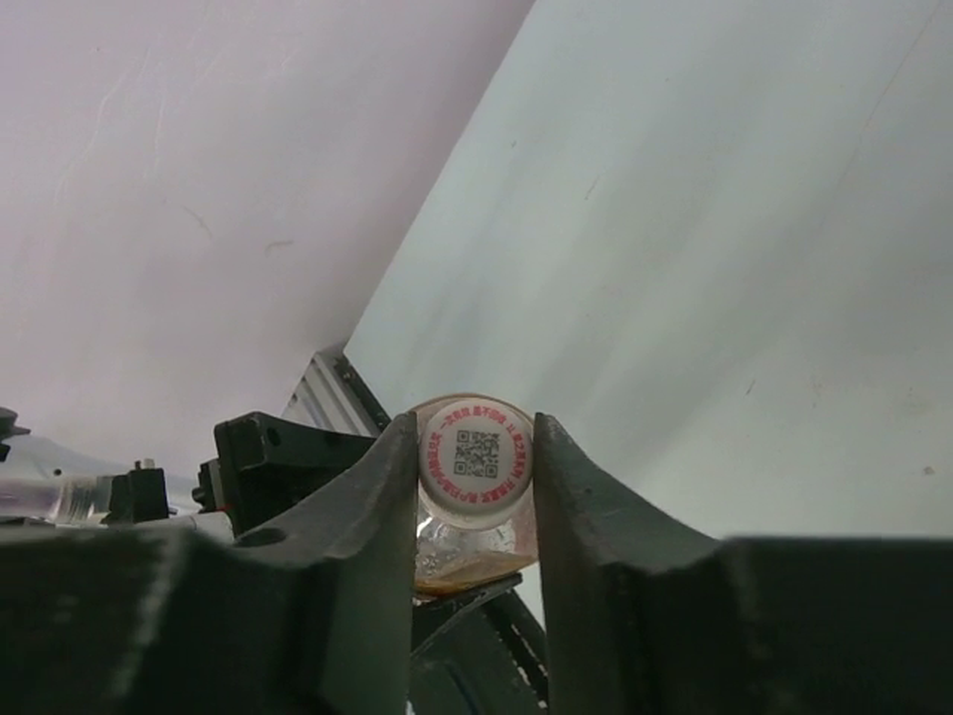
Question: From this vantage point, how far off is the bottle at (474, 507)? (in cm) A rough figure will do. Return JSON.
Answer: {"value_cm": 12}

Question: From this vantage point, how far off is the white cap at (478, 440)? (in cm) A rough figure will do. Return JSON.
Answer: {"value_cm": 13}

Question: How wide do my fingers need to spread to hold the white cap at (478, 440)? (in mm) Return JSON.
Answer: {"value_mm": 20}

